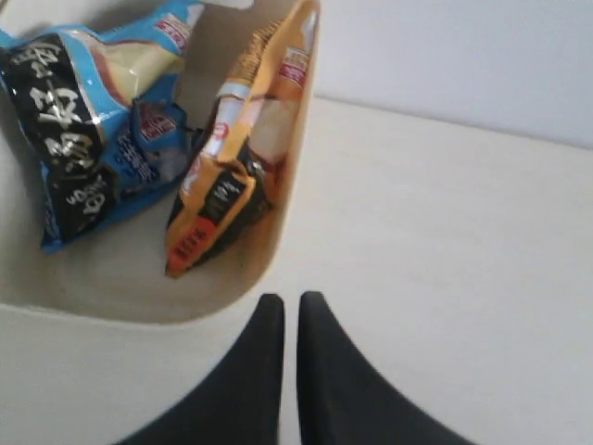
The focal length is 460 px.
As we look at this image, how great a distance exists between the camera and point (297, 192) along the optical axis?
1.282 ft

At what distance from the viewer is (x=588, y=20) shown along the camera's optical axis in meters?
0.300

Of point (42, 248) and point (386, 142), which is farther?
point (386, 142)

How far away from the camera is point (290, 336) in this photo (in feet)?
0.338

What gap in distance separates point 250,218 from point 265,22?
16.1 centimetres

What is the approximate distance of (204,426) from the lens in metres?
0.062

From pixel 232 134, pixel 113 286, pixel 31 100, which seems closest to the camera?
pixel 232 134

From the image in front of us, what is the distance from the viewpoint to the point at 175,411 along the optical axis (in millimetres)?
67

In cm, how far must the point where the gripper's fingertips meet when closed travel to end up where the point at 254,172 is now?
11.8

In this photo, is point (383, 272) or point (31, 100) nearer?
point (31, 100)

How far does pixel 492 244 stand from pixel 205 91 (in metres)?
0.278

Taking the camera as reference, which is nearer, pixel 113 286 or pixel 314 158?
pixel 113 286

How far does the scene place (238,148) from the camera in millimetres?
224

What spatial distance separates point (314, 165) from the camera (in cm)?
40.1

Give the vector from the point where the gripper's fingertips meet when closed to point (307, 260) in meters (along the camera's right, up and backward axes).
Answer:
(0.010, -0.013, -0.249)

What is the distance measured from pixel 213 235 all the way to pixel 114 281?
120 mm

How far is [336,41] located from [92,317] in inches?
11.02

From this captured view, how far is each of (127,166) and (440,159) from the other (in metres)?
0.265

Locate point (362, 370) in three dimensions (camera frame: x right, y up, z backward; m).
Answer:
(0.012, -0.029, -0.081)

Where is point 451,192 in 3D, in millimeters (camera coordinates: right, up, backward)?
(137, 10, -402)

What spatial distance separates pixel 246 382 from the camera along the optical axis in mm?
76

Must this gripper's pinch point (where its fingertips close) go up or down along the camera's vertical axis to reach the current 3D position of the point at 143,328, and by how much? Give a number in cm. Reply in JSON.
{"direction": "down", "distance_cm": 6.0}

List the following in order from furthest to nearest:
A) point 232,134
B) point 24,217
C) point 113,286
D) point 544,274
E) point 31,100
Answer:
point 544,274, point 113,286, point 24,217, point 31,100, point 232,134

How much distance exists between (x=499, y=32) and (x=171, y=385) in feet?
1.116

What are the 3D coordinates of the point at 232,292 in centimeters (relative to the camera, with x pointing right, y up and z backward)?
(-4.9, -6.8, -35.4)

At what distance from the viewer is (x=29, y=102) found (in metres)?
0.253

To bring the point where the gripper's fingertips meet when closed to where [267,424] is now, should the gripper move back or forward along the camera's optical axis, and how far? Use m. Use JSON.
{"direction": "back", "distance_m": 0.057}
